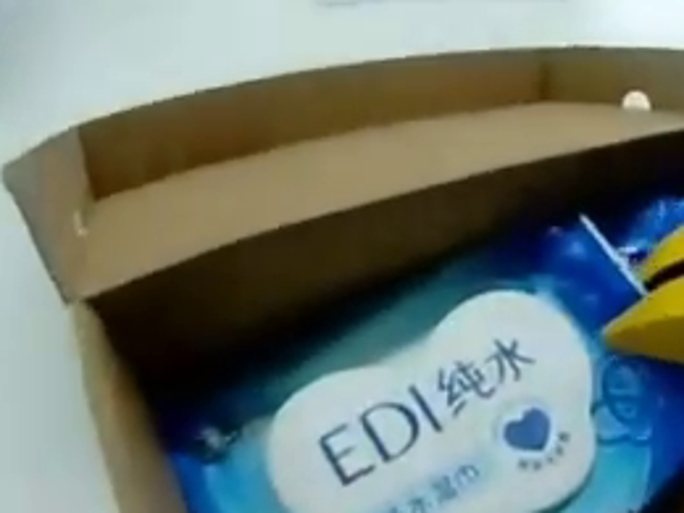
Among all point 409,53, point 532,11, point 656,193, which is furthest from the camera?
point 532,11

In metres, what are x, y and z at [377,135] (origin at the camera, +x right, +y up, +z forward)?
(0.017, 0.062, 0.279)

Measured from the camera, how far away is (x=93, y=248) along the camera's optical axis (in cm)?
17.4

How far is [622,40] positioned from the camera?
488 millimetres

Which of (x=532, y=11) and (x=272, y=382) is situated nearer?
(x=272, y=382)

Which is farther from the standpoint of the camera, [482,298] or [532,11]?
[532,11]

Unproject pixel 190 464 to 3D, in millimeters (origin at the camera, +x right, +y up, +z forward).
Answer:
(-49, -62, 159)

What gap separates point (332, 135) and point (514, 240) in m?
0.14

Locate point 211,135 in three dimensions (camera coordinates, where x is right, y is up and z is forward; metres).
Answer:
(-0.070, 0.063, 0.281)

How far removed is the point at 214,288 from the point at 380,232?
53 millimetres

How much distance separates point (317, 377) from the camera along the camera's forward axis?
6.89 inches

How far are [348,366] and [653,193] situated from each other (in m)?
0.16

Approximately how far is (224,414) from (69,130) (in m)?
0.16

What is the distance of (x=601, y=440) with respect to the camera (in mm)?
157

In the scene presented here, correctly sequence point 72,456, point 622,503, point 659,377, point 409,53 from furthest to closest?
1. point 409,53
2. point 72,456
3. point 659,377
4. point 622,503

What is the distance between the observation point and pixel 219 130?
0.28 m

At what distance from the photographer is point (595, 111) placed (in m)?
0.28

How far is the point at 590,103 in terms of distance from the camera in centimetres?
31.2

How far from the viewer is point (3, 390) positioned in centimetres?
21.2

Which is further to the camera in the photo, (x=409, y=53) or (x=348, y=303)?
(x=409, y=53)

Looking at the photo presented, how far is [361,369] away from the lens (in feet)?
0.57

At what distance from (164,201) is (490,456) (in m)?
0.16

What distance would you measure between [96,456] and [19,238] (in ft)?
0.47
